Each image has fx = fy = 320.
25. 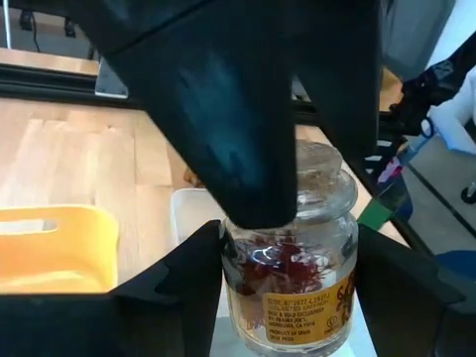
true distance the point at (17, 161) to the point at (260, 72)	18 inches
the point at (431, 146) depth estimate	113 inches
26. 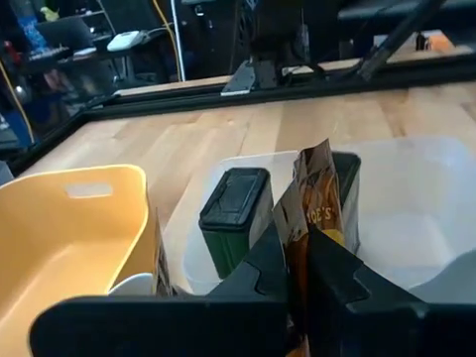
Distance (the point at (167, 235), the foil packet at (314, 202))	9 inches
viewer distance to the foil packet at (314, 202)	4 inches
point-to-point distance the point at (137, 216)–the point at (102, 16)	126 inches
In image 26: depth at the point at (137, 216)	11 inches
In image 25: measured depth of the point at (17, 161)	16 inches
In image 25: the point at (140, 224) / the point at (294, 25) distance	12 inches
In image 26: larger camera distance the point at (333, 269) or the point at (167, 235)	The point at (167, 235)
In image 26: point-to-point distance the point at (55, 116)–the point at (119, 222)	112 inches
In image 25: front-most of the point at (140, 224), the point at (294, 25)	The point at (294, 25)
